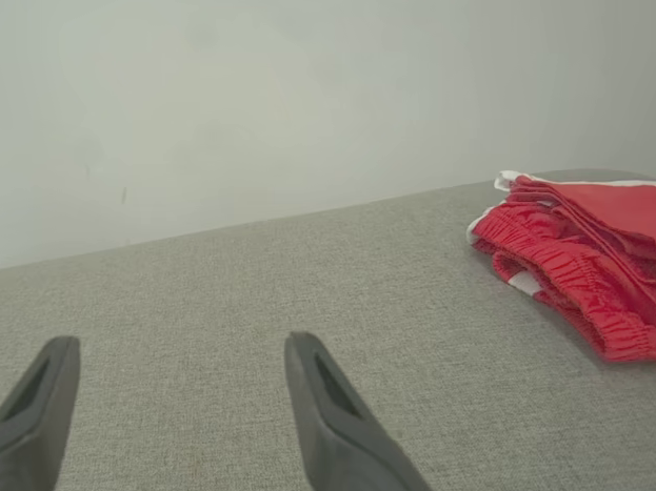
Check: the point at column 338, row 272 nearer than 80 cm to camera? Write 1 for yes and 0 for no.
1
How far away does the point at column 313, row 252 sit from the point where this was shot?
about 38.2 cm
Estimate depth: the point at column 116, row 479.
about 19.8 cm
How far away from the viewer does the point at column 301, row 301 sit?
about 31.8 cm
